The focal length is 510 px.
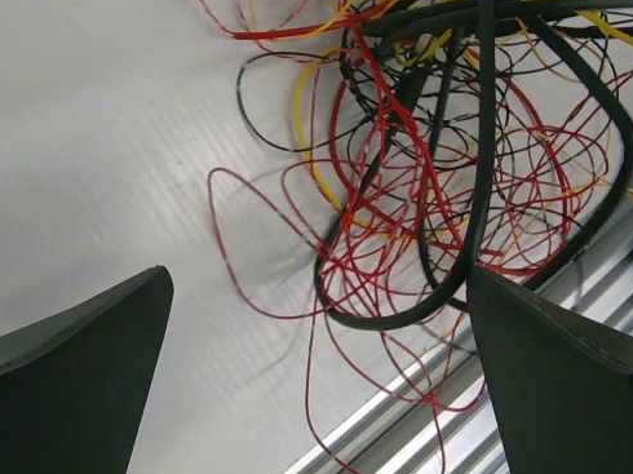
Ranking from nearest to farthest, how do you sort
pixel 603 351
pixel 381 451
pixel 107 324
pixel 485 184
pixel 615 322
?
pixel 603 351 → pixel 107 324 → pixel 485 184 → pixel 381 451 → pixel 615 322

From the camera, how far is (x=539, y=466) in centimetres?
10.2

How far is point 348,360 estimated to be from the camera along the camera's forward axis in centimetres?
30.0

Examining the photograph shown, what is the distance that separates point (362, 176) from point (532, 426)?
0.676ft

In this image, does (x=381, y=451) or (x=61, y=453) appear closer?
(x=61, y=453)

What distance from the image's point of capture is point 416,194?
0.31 metres

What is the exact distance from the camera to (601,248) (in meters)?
0.38

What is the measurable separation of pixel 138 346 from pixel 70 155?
0.15 meters

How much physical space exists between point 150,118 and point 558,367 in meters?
0.22

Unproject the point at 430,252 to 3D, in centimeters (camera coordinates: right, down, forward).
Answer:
(6.9, 1.0, 31.6)

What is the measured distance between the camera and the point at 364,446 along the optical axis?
308 millimetres

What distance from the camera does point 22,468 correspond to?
79 mm

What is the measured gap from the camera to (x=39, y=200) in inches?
9.25

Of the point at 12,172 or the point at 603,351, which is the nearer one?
the point at 603,351

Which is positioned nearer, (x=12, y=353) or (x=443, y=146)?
(x=12, y=353)

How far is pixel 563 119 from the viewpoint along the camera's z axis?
35.6 centimetres

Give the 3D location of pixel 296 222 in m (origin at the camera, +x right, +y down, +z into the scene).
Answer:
(-0.014, -0.007, 0.283)

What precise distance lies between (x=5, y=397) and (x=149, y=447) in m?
0.21

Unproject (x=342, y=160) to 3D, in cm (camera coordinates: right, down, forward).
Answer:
(1.3, -4.3, 29.0)

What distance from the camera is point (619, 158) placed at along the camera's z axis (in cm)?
37.9

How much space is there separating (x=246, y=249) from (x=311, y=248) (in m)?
0.04

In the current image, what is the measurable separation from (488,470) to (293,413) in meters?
0.15

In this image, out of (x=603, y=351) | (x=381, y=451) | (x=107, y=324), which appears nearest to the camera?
(x=603, y=351)
